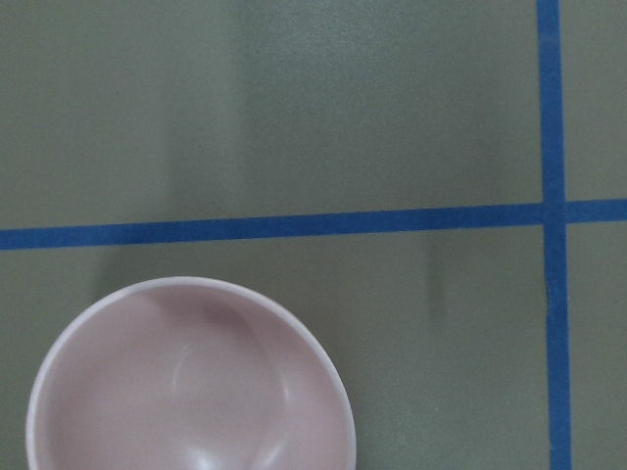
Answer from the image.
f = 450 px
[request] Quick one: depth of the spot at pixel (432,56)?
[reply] 201 mm
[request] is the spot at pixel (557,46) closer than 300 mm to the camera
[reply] yes
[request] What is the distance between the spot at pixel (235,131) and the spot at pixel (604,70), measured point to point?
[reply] 166 mm
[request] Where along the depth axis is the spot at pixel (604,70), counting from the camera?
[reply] 197 mm
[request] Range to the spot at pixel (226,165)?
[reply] 209 mm
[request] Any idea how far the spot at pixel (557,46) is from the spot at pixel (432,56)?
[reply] 55 mm
